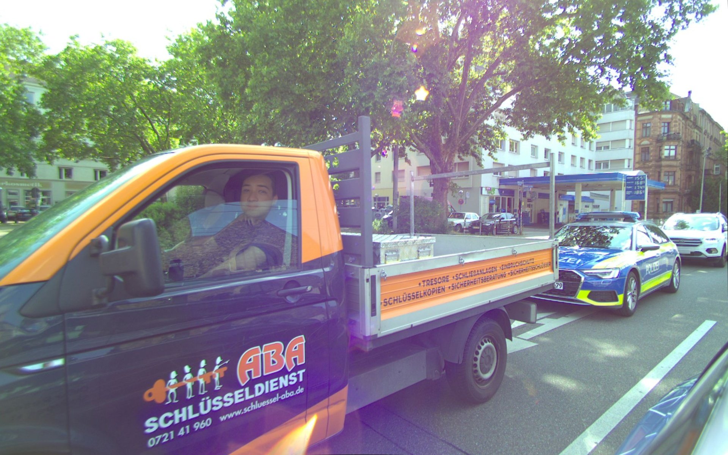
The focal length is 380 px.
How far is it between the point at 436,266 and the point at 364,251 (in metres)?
0.91

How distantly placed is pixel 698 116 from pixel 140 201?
80.8m

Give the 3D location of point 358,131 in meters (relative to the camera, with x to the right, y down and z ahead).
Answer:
(-0.01, -0.52, 2.21)

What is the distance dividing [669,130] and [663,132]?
106 cm

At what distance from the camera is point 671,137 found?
51960mm

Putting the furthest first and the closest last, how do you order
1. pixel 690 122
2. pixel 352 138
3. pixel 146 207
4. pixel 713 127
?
pixel 713 127, pixel 690 122, pixel 352 138, pixel 146 207

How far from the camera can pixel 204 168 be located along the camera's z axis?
1.86 metres

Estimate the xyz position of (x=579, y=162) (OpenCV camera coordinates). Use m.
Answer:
(31.41, -8.26, 53.62)

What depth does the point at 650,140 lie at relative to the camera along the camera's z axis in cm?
5412

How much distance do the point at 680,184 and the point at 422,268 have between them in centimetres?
6490

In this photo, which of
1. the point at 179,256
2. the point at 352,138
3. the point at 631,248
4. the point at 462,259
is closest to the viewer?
the point at 179,256

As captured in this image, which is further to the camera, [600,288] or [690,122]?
[690,122]

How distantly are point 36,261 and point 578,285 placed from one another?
6259 millimetres

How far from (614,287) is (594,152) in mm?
61635

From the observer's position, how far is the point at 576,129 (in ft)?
70.6

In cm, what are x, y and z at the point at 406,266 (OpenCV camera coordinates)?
(60, 52, 475)

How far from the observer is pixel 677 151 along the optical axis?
52.4 metres

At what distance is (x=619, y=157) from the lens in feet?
184

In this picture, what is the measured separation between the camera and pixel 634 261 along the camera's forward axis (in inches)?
228

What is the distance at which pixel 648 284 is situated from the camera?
6.28 m

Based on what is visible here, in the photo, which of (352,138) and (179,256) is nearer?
(179,256)

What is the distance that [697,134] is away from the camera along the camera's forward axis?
6105 centimetres

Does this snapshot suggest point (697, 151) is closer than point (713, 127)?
Yes
